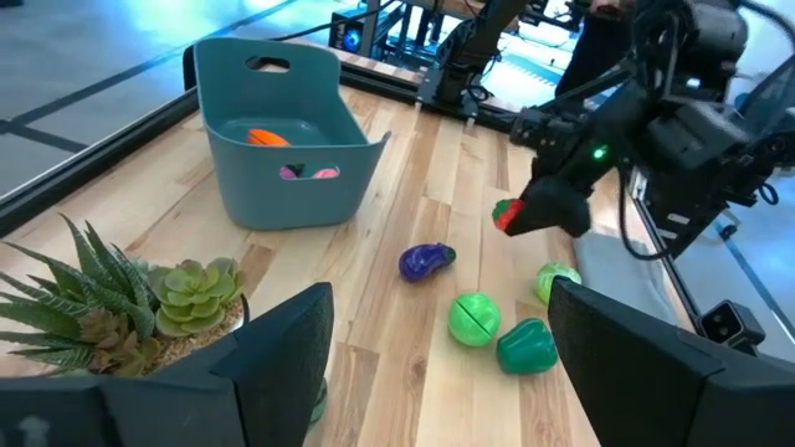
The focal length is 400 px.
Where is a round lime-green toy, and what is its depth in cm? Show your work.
Location: (473, 318)
Opposite edges: (474, 292), (474, 345)
Apparent size = 345 - 292 = 53 px
Actual size ≈ 4.9 cm
Depth = focal length × actual size / apparent size = 400 × 4.9 / 53 = 37.0 cm
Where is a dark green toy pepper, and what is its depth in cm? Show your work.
Location: (526, 345)
Opposite edges: (519, 323), (531, 373)
Apparent size = √((531 - 519)² + (373 - 323)²) = 51 px
Actual size ≈ 4.5 cm
Depth = focal length × actual size / apparent size = 400 × 4.5 / 51 = 35.3 cm
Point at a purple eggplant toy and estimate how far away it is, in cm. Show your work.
Location: (429, 256)
Opposite edges: (419, 245), (433, 273)
Apparent size = √((433 - 419)² + (273 - 245)²) = 31 px
Actual size ≈ 3.3 cm
Depth = focal length × actual size / apparent size = 400 × 3.3 / 31 = 42.6 cm
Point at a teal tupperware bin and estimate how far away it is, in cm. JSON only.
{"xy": [286, 103], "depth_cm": 60.5}
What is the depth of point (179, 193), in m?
0.462
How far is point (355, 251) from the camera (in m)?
0.456
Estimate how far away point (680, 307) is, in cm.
51.2
